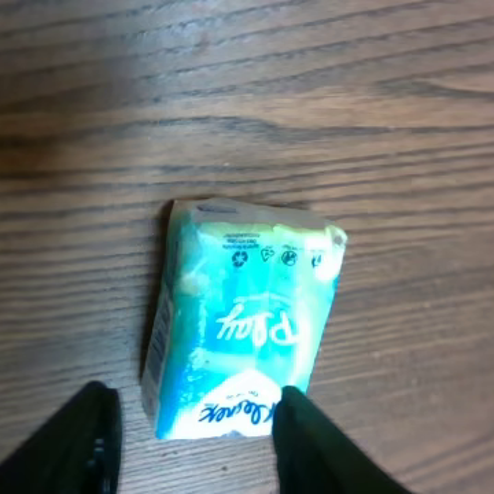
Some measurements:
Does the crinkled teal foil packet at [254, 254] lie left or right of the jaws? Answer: right
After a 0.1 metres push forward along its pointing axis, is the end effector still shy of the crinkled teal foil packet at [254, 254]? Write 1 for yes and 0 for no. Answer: 0
